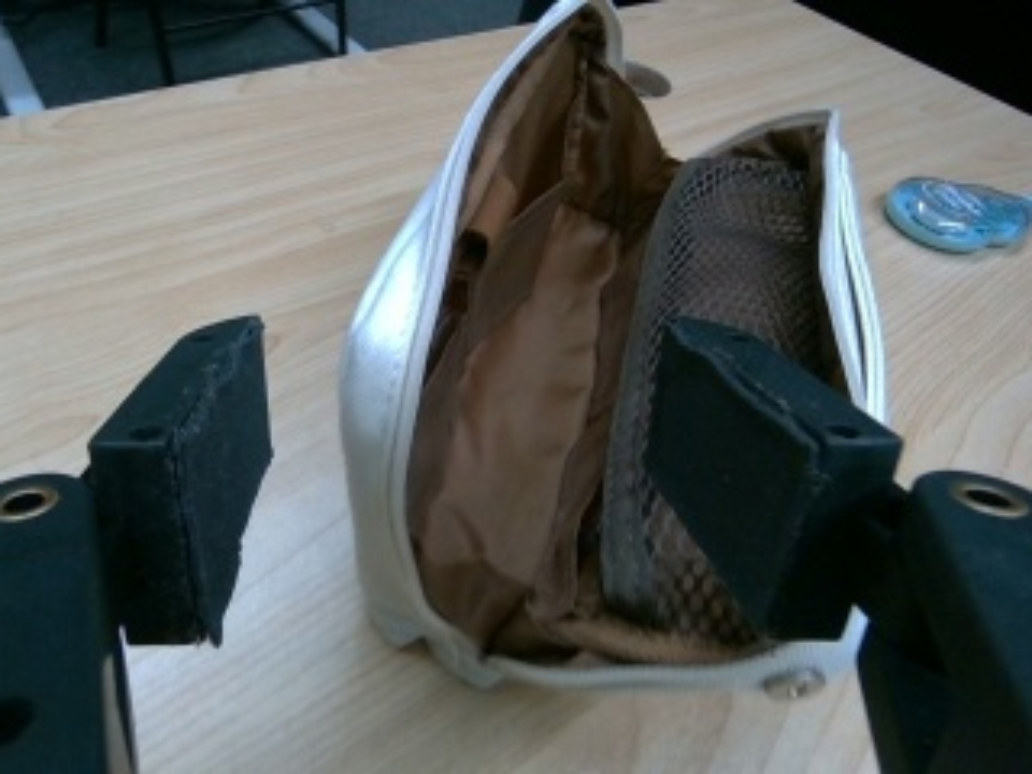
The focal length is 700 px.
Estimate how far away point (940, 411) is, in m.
0.273
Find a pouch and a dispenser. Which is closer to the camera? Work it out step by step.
Pouch: at (540, 401), depth ≈ 24.7 cm
Dispenser: at (959, 208), depth ≈ 35.2 cm
Comparison: 24.7 < 35.2
Answer: pouch
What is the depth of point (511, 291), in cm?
24.6
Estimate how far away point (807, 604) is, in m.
0.077
